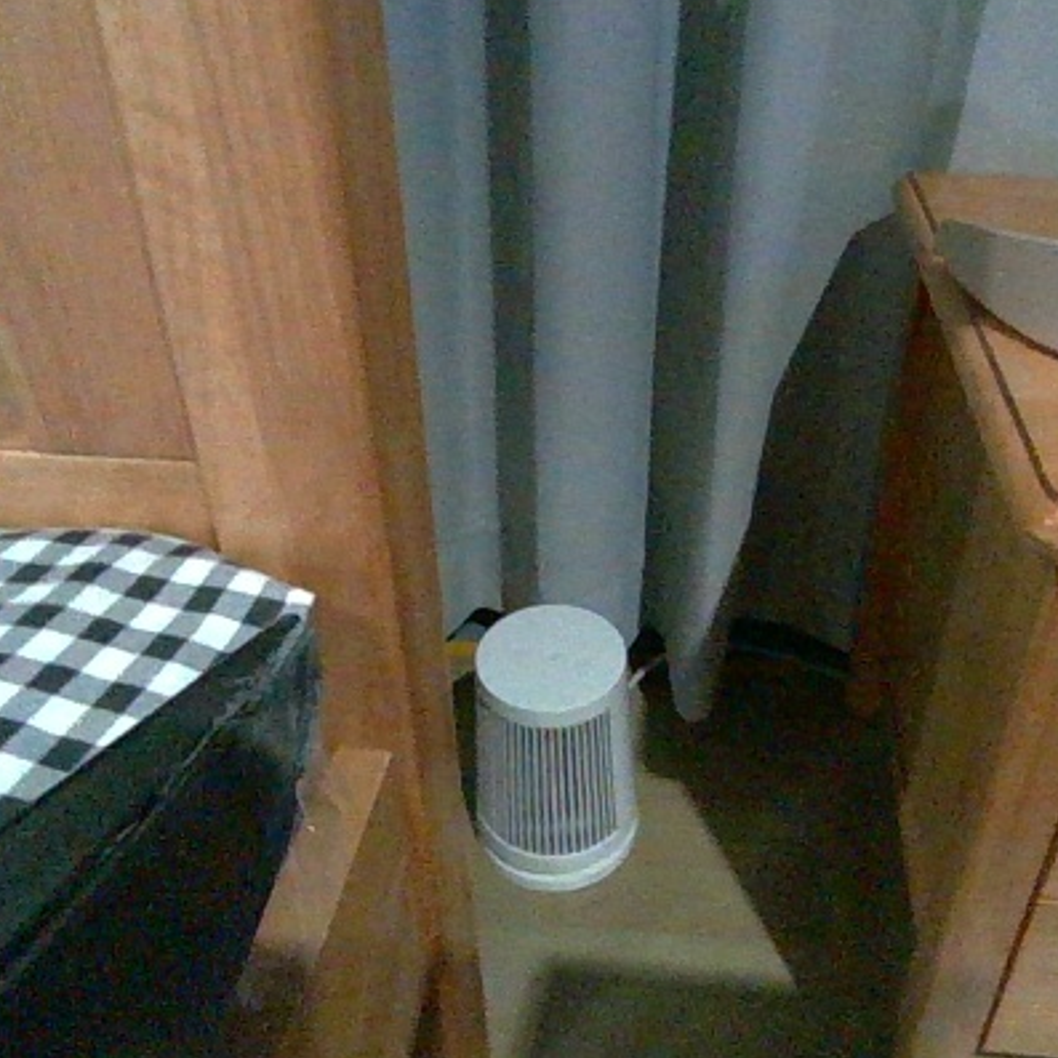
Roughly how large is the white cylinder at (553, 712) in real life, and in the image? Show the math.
Real size: about 22.1 cm
Edge pixels: (550, 606), (559, 888)
Apparent size = sqrt((559 - 550)^2 + (888 - 606)^2) = 282 px
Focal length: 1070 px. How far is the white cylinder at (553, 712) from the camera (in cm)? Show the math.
Depth = focal length * real size / apparent size = 1070 * 22.1 / 282 = 83.9 cm
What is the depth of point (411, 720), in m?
0.405
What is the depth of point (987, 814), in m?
0.500
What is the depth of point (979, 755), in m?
0.511
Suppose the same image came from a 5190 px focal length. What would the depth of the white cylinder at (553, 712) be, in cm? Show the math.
Depth = focal length * real size / apparent size = 5190 * 22.1 / 282 = 406.7 cm
